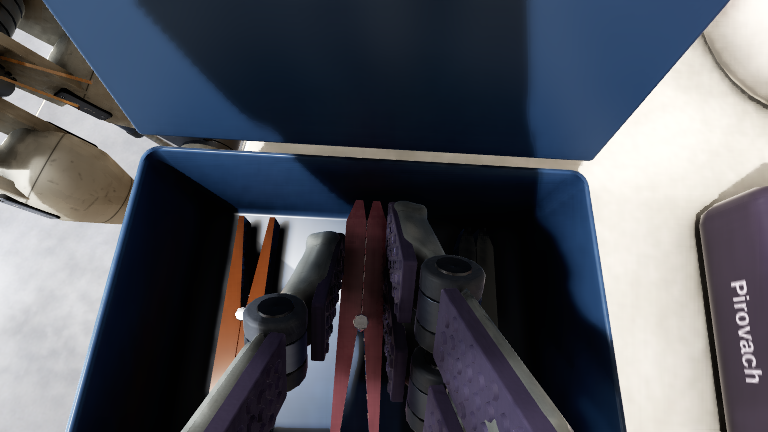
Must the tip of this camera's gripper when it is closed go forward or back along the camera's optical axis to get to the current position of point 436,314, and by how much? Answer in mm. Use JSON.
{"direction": "back", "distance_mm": 42}

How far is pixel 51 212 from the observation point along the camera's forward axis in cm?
47.9

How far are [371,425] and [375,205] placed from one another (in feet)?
0.26

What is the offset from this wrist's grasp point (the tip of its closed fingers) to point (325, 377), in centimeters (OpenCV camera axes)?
(-1.9, 4.9, 3.9)

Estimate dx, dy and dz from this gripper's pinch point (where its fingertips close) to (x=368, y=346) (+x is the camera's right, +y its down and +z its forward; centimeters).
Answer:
(0.1, 2.5, 0.8)

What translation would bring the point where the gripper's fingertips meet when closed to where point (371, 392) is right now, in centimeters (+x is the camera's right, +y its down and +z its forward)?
(0.3, 4.0, 0.4)

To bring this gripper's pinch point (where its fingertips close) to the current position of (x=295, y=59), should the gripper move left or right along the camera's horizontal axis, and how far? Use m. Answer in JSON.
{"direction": "left", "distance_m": 0.017}

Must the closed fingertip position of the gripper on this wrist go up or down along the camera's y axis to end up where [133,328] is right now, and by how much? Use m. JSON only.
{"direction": "down", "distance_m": 0.018}

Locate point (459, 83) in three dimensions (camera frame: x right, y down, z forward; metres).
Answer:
(0.022, -0.038, 0.111)

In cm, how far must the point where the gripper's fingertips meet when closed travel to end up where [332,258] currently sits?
1.4

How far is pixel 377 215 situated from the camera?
153 millimetres

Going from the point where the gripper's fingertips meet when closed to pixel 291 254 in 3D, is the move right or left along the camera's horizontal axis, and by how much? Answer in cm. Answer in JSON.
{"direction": "left", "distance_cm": 3.7}

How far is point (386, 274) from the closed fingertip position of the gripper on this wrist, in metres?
0.01

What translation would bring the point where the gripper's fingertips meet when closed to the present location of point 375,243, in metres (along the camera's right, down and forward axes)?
(0.004, -0.010, 0.021)

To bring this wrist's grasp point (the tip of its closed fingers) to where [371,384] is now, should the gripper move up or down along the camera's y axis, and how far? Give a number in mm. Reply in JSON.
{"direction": "down", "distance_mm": 37}

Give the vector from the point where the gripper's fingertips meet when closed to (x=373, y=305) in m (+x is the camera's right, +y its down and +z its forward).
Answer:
(0.003, 0.012, 0.013)

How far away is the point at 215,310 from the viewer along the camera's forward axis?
17.4cm

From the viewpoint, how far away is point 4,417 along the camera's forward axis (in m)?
0.88
